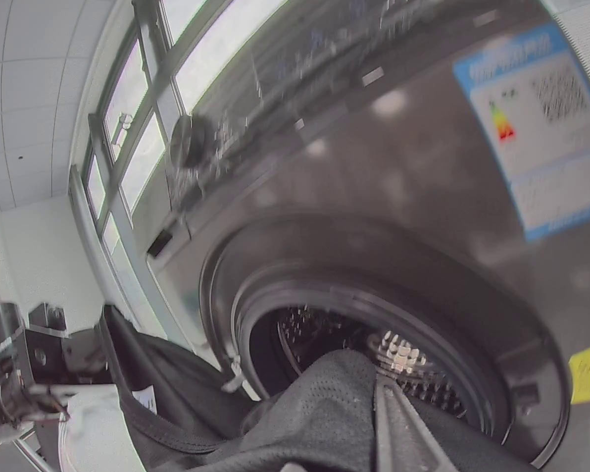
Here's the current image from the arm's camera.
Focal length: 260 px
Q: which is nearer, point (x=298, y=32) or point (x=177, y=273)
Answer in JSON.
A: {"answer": "point (x=298, y=32)"}
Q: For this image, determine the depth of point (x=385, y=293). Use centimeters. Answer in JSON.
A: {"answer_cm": 18}
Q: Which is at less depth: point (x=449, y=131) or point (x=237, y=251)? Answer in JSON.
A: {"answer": "point (x=449, y=131)"}
